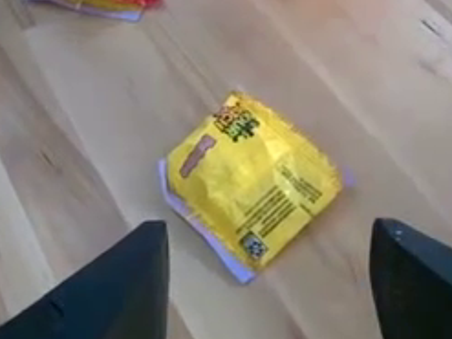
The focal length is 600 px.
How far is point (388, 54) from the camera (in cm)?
34.7
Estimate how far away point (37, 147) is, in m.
0.332
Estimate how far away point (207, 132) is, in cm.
29.9
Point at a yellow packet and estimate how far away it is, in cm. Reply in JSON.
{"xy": [251, 182], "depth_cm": 29.1}
